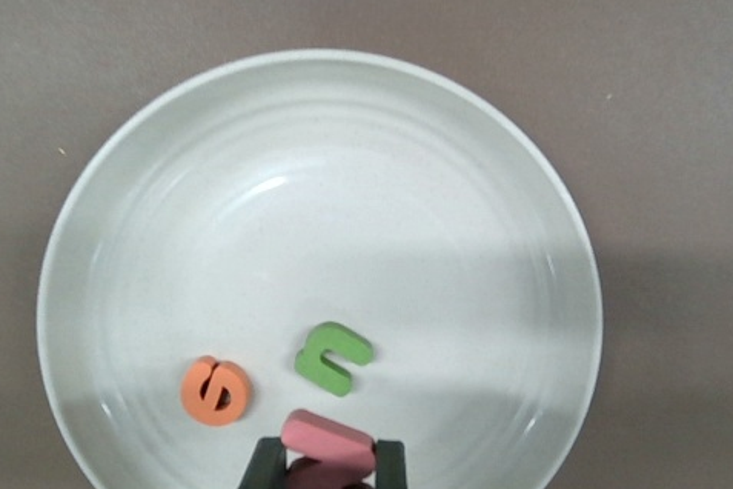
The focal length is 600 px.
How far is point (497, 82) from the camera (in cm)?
22.2
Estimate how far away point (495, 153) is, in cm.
20.8
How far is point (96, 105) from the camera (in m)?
0.22
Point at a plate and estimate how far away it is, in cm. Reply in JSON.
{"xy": [298, 189], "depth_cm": 22.0}
